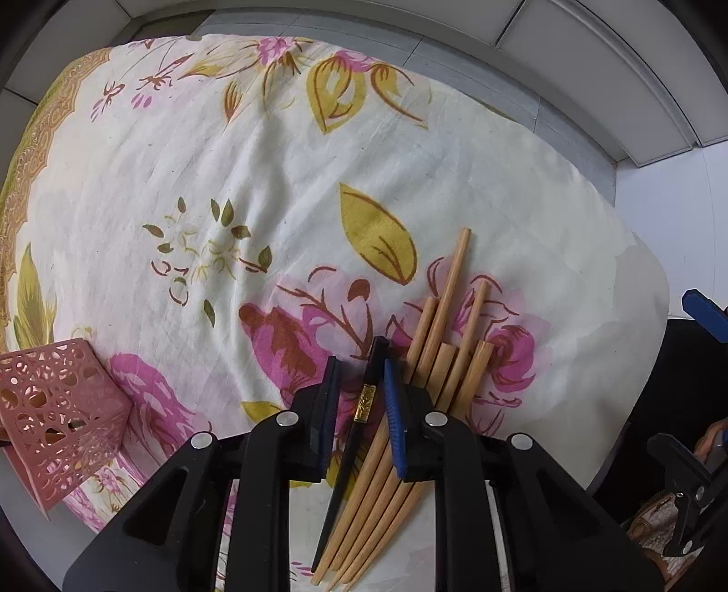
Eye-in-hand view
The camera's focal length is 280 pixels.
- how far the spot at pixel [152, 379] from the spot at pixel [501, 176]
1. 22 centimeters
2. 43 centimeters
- 1
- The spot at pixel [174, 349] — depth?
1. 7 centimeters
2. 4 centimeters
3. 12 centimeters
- 3
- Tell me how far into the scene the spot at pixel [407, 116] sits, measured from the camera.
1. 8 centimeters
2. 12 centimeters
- 2
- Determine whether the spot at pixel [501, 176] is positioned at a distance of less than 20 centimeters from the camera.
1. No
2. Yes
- 2
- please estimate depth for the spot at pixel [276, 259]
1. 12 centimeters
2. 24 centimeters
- 1
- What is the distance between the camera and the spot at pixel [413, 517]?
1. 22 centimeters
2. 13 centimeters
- 2
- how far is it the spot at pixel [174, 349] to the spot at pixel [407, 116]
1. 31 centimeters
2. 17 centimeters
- 2
